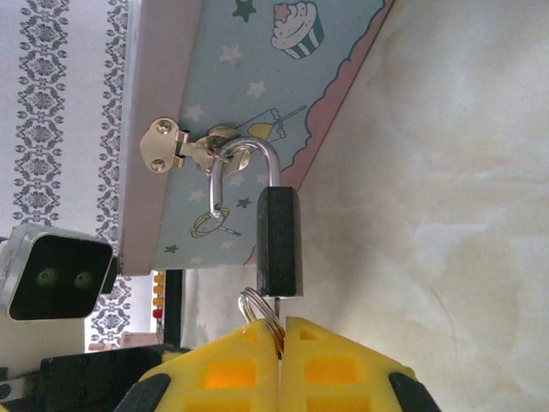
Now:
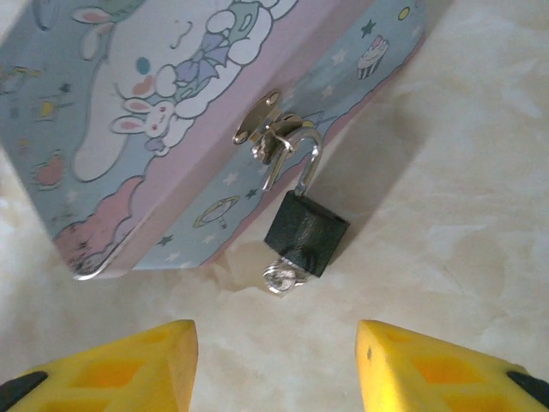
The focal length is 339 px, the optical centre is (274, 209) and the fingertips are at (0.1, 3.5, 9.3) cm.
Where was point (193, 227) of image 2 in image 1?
[193, 237]
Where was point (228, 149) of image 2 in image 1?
[156, 177]
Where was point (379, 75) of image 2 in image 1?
[340, 38]
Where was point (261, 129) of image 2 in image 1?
[176, 153]
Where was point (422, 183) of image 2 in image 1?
[409, 160]
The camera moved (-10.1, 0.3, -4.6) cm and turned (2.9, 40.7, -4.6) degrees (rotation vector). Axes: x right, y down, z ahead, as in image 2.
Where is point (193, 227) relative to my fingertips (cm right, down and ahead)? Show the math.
Same point in image 1: (193, 237)
Lens distortion: small
With the camera's turn undone = (193, 237) rotated by (-2.9, -40.7, 4.6) degrees = (-203, 254)
Shift in x = -203 - 193 = -396 px
Pixels from centre = -203 - 274 = -477 px
Depth = (focal length · move right - pixels from centre · move ahead) / shift = (339 · (-10.1) - (-477) · (-4.6)) / (-396) = (-3423.9 - 2194.2) / (-396) = -5618.1 / (-396) = 14.2 cm
Right of the camera = (x - centre x) · depth / focal length = (193 - 274) · 14.2 / 339 = -3.4 cm
Down from the camera = (y - centre y) · depth / focal length = (227 - 209) · 14.2 / 339 = 0.8 cm
Offset = (right, down, depth) - fingertips = (-3.4, 0.8, 14.2) - (0.1, 3.5, 9.3) = (-3.5, -2.7, 4.9) cm
Between the fingers? no
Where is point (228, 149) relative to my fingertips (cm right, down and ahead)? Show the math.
Same point in image 1: (156, 177)
Lens distortion: small
With the camera's turn undone = (156, 177) rotated by (-2.9, -40.7, 4.6) degrees = (-300, 142)
Shift in x = -300 - 228 = -528 px
Pixels from centre = -300 - 274 = -574 px
Depth = (focal length · move right - pixels from centre · move ahead) / shift = (339 · (-10.1) - (-574) · (-4.6)) / (-528) = (-3423.9 - 2640.4) / (-528) = -6064.3 / (-528) = 11.5 cm
Right of the camera = (x - centre x) · depth / focal length = (228 - 274) · 11.5 / 339 = -1.6 cm
Down from the camera = (y - centre y) · depth / focal length = (149 - 209) · 11.5 / 339 = -2.0 cm
Offset = (right, down, depth) - fingertips = (-1.6, -2.0, 11.5) - (0.1, 3.5, 9.3) = (-1.7, -5.5, 2.2) cm
Between the fingers? no
